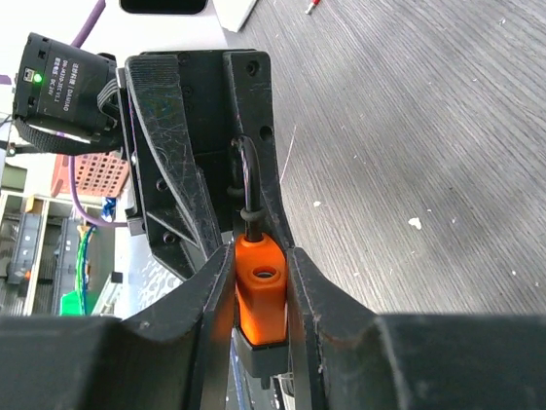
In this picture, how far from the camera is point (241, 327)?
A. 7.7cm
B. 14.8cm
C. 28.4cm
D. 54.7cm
B
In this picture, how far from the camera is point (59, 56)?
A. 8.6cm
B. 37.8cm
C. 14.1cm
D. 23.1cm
D
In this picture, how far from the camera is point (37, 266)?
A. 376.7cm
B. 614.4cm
A
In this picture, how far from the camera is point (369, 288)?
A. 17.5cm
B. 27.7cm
B
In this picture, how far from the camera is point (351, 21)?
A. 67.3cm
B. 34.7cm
B
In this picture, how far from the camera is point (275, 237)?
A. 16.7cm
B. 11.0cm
A
